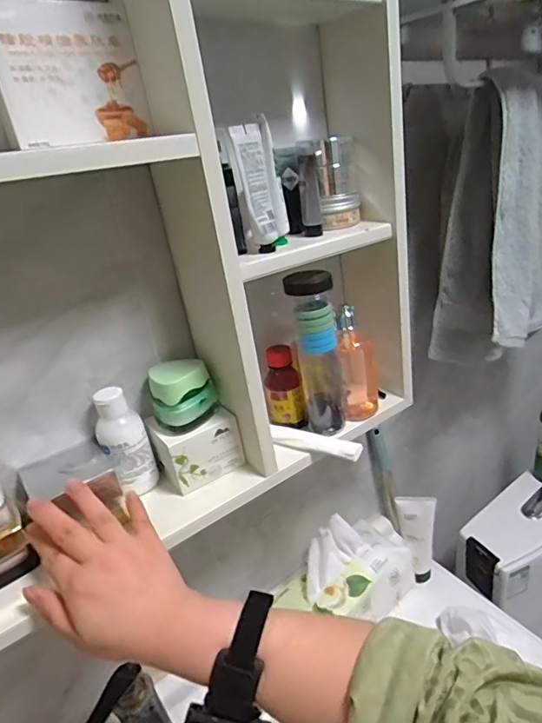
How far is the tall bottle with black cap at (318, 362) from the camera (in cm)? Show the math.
Endpoints: (305, 270), (335, 434)
Real size ≈ 18.8 cm
Apparent size = sqrt((335 - 305)^2 + (434 - 270)^2) = 167 px
Focal length ≈ 490 px
Distance from the camera = focal length * real size / apparent size = 490 * 18.8 / 167 = 55.2 cm
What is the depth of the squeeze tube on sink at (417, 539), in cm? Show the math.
Endpoints: (419, 497), (417, 583)
Real size ≈ 13.2 cm
Apparent size = sqrt((419 - 417)^2 + (583 - 497)^2) = 86 px
Distance from the camera = focal length * real size / apparent size = 490 * 13.2 / 86 = 75.2 cm
